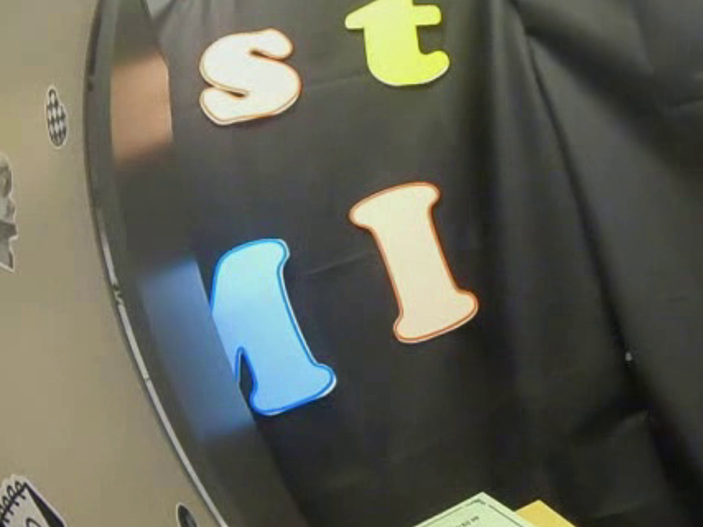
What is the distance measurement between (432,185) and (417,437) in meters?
0.51

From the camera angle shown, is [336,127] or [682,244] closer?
[682,244]

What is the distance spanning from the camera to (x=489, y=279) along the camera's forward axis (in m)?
0.95

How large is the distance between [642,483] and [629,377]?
23.4cm

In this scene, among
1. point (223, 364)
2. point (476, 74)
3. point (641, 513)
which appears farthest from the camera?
point (476, 74)

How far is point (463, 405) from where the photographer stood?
0.89 m

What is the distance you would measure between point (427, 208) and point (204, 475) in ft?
2.31

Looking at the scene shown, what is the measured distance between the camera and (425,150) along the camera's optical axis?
97.8 centimetres

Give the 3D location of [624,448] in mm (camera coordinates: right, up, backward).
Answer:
(480, -381, -795)

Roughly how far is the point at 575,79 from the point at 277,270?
2.114ft

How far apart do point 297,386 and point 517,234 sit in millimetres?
493

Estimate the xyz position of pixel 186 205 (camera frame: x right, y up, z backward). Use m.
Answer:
(-0.287, 0.117, -0.859)

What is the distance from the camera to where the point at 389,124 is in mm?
979

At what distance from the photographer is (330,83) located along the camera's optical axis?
0.98 metres

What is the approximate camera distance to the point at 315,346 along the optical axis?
859 millimetres

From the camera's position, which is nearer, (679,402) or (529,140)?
(679,402)

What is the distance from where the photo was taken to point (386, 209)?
0.94 meters

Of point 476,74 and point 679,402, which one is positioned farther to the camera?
point 476,74

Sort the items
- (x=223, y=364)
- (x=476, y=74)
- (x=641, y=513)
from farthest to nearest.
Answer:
(x=476, y=74) → (x=641, y=513) → (x=223, y=364)

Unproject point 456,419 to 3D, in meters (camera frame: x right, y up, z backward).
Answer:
(0.179, -0.312, -0.880)

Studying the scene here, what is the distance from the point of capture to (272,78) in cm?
95.3

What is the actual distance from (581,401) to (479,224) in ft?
1.38

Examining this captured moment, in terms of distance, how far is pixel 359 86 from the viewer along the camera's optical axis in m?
0.99
